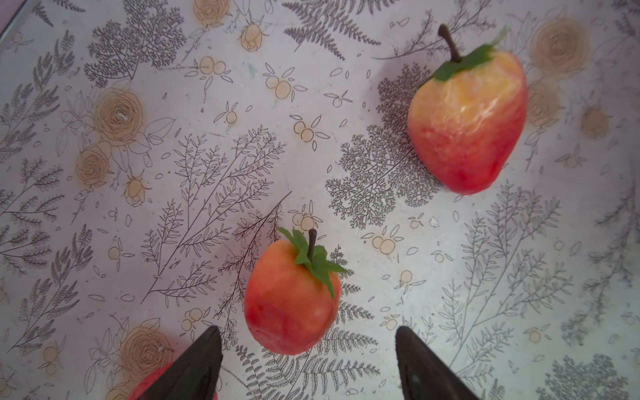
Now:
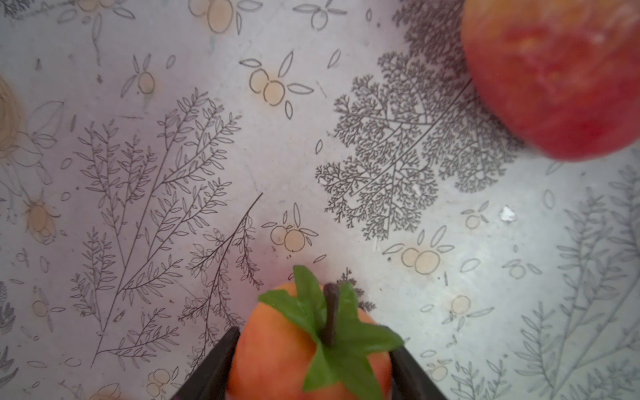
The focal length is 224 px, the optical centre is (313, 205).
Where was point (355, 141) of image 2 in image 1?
[350, 168]
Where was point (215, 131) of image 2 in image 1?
[268, 150]
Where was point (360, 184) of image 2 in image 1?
[351, 193]
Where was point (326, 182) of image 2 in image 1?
[331, 190]
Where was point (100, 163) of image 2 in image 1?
[189, 158]
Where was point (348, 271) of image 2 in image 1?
[339, 247]
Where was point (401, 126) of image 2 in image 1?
[377, 164]
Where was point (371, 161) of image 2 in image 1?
[359, 181]
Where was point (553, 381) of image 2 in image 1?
[461, 334]
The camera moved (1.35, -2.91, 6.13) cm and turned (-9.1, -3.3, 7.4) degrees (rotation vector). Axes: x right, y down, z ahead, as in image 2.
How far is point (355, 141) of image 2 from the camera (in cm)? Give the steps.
Match in image 1: (350, 168)
Lens distortion: small
With the camera's turn undone = (350, 168) rotated by (9.1, 3.3, -7.4) degrees = (357, 124)
Shift in y = 124 - 141 = -17 px
Pixels from centre = 124 - 205 = -81 px
Depth = (focal length * move down - pixels from centre * move ahead) / shift = (224 * (-2.91) - (-81) * 6.13) / (-17) = (-651.84 - (-496.53)) / (-17) = -155.31 / (-17) = 9.1 cm
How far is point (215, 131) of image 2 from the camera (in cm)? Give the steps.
Match in image 1: (268, 150)
Lens distortion: small
With the camera's turn undone = (268, 150) rotated by (9.1, 3.3, -7.4) degrees = (270, 117)
Shift in x = 270 - 215 = 55 px
Pixels from centre = 270 - 313 = -43 px
Depth = (focal length * move right - pixels from centre * move ahead) / shift = (224 * 1.35 - (-43) * 6.13) / 55 = (302.4 - (-263.59)) / 55 = 565.99 / 55 = 10.3 cm
